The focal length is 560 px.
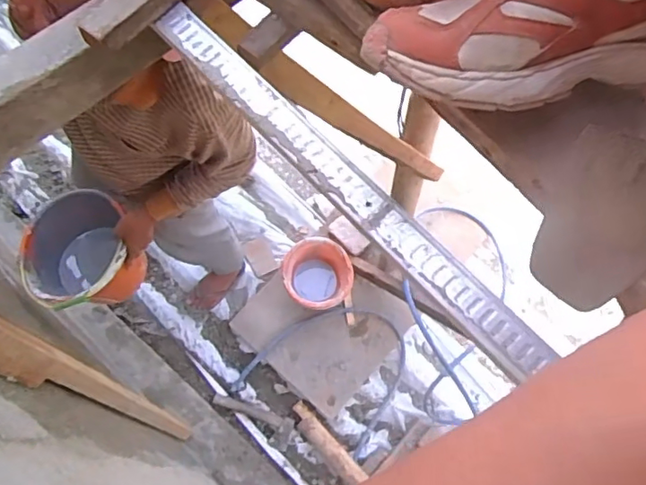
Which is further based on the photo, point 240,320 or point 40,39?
point 240,320

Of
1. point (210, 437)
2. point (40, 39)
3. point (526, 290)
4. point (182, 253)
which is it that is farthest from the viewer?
point (526, 290)

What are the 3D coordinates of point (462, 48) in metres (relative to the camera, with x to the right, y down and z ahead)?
(0.089, -0.123, 0.357)

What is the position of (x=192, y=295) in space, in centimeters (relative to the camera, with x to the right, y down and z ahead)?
(-48.7, 19.9, 209.7)

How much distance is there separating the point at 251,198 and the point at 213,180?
1084 millimetres

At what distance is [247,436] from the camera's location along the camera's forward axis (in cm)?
205.1

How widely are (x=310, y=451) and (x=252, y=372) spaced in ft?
1.183

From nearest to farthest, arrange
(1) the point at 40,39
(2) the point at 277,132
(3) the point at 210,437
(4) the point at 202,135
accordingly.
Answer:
1. (2) the point at 277,132
2. (1) the point at 40,39
3. (4) the point at 202,135
4. (3) the point at 210,437

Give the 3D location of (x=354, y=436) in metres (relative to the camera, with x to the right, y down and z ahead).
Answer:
(0.121, 0.737, 2.134)

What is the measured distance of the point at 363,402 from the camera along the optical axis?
2.192 m

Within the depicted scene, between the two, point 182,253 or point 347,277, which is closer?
point 182,253

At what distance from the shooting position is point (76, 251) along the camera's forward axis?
4.787ft

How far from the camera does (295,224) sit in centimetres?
234.7

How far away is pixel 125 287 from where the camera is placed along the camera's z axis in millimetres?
1388

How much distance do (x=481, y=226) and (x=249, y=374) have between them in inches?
44.83

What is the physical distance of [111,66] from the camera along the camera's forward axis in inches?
23.32

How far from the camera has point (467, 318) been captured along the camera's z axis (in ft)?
1.390

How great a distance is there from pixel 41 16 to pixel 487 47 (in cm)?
62.3

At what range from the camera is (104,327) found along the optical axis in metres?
2.026

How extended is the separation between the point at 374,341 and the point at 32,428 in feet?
5.311

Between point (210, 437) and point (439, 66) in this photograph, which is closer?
point (439, 66)

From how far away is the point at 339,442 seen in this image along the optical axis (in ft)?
6.883

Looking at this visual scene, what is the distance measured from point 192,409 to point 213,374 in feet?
0.465
